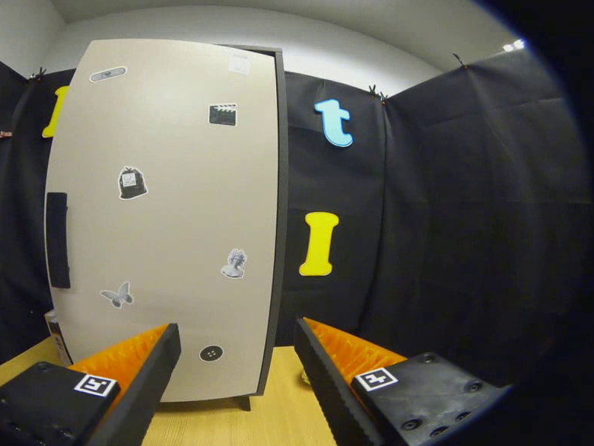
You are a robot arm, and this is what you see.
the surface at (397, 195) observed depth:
1.044 m
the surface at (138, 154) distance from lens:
0.206 m
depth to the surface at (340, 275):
1.063 m
